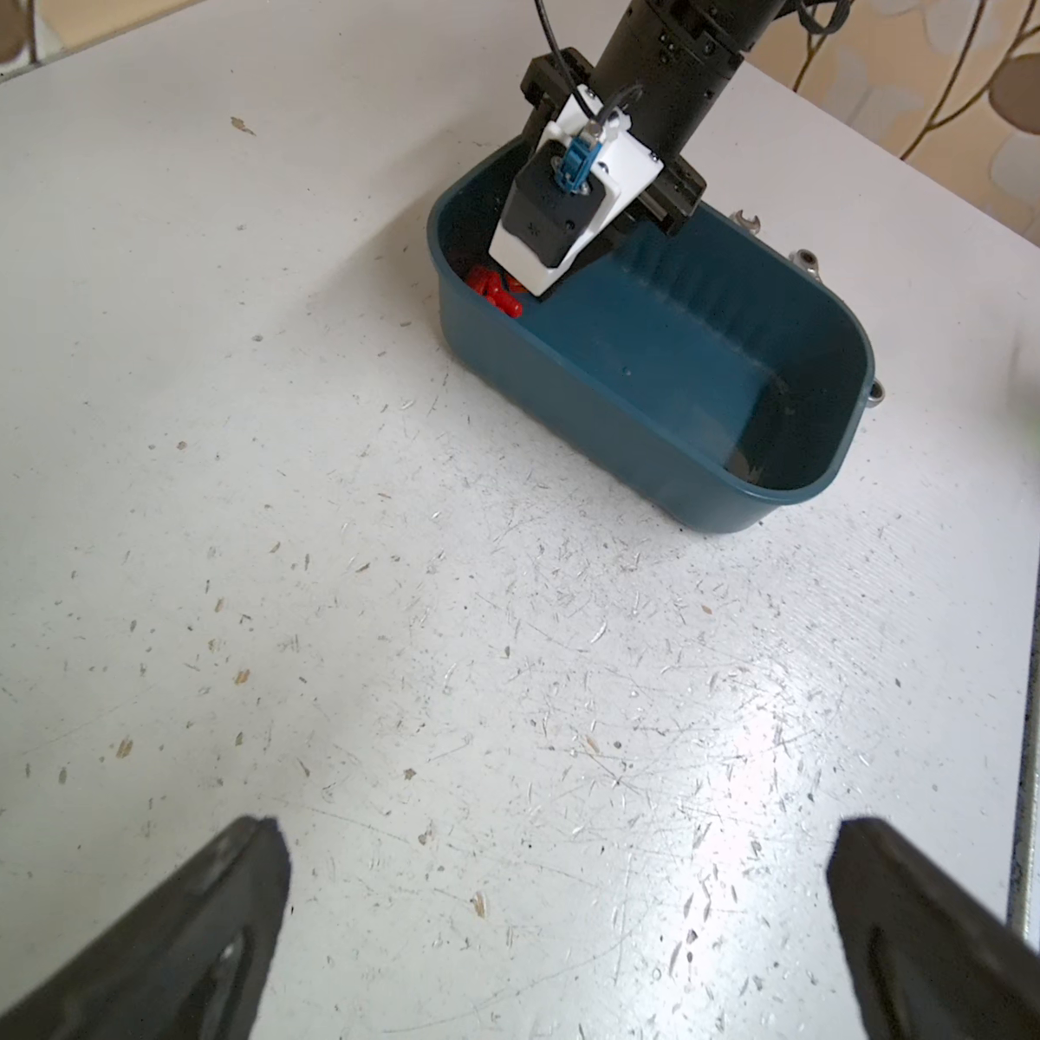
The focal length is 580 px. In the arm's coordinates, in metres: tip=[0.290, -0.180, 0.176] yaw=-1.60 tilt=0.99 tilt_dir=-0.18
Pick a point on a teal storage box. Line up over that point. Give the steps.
Teal storage box: at (693, 359)
Where the gripper would land: (473, 852)
Gap right in the picture ≈ 0.127 m
Gap up in the picture ≈ 0.269 m
Picture right, in the arm's axes = (cos(yaw), sin(yaw)) = (cos(-1.60), sin(-1.60)) = (-0.029, -1.000)
Picture up, in the arm's axes = (-sin(yaw), cos(yaw)) = (1.000, -0.029)
Move = gap right * picture right + gap up * picture up = 0.127 * (-0.029, -1.000) + 0.269 * (1.000, -0.029) = (0.265, -0.135) m
New position = tip + move = (0.290, -0.180) + (0.265, -0.135) = (0.555, -0.315) m
Length of the move = sqrt(0.265^2 + (-0.135)^2) = 0.297 m
Lined up to begin with (within 0.02 m)? 0.297 >= 0.02, so no
